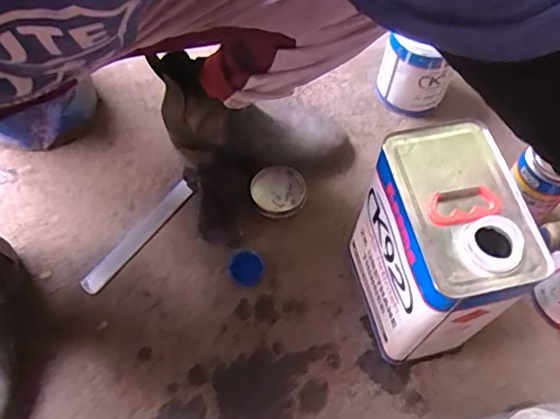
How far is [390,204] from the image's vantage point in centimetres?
50.6

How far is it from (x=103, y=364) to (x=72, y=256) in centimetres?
15.3

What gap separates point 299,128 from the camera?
762mm

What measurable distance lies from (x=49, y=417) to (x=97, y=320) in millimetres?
121

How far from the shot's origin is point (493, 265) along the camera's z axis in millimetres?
441

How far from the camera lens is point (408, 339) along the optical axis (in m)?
0.553

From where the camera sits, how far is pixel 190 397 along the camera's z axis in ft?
2.037

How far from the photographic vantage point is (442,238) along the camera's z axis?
0.454 metres

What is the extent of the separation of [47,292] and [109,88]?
1.119 ft

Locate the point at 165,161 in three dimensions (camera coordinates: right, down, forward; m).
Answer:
(-0.170, -0.071, 0.791)

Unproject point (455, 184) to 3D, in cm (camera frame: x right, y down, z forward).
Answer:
(15.9, -2.3, 48.2)

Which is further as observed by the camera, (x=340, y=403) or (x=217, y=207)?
(x=217, y=207)

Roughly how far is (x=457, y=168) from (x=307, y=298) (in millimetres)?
277

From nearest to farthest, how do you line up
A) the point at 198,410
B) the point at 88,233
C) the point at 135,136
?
the point at 198,410 → the point at 88,233 → the point at 135,136

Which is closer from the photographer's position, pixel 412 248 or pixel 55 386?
pixel 412 248

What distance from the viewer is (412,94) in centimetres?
78.5

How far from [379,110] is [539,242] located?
424mm

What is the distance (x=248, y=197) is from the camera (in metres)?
0.738

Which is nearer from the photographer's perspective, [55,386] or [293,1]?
[293,1]

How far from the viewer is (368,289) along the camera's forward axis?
64.1 centimetres

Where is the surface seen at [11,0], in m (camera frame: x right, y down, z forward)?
(-0.115, -0.089, 0.227)

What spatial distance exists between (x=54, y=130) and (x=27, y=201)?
108 mm

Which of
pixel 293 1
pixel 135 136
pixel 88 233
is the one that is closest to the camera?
pixel 293 1
